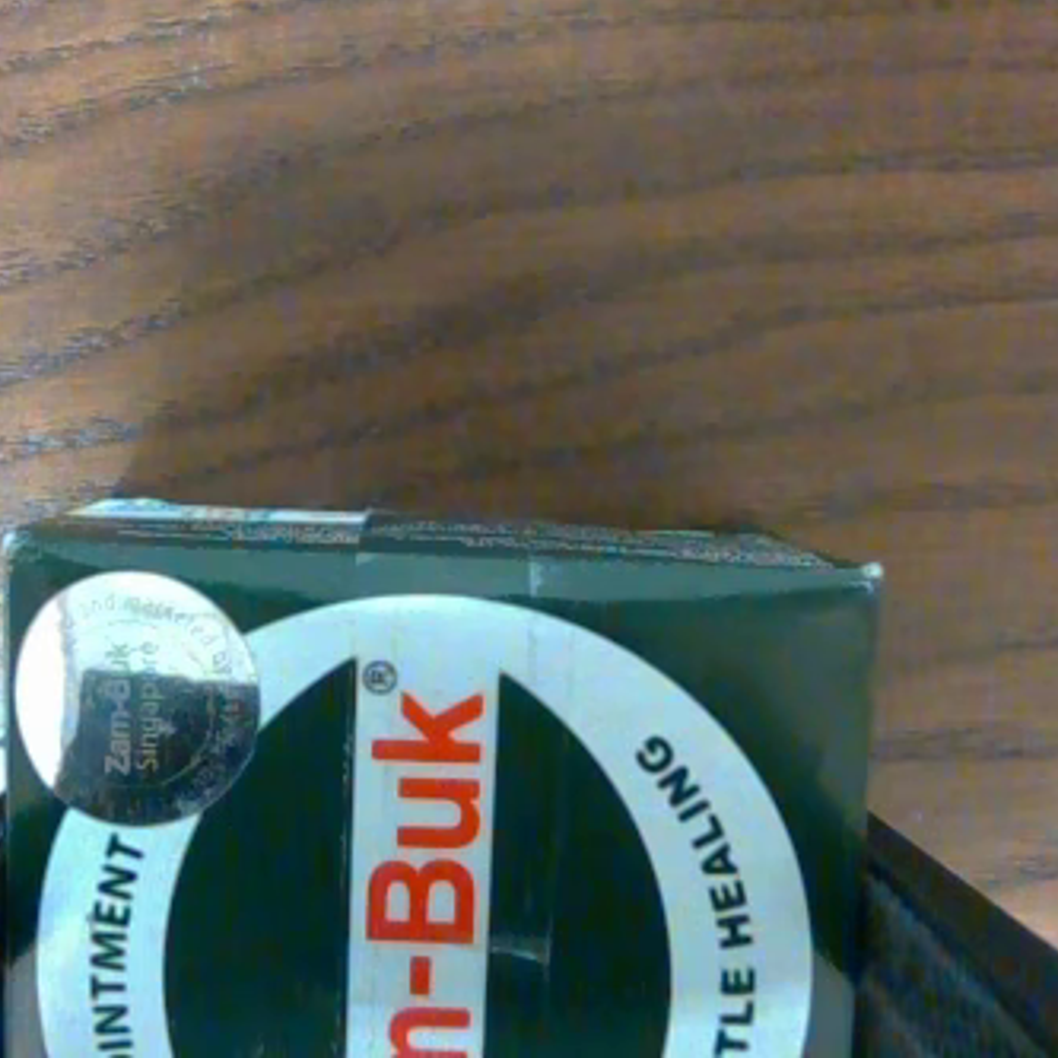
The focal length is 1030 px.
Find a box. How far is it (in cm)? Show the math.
Pixel: (440, 760)
Edge pixels: (11, 779), (862, 779)
Apparent size = 862 - 11 = 851 px
True size ≈ 6.0 cm
Distance = focal length × true size / apparent size = 1030 × 6.0 / 851 = 7.3 cm
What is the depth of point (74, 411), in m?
0.095
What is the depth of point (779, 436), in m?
0.095
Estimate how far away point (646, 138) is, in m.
0.093
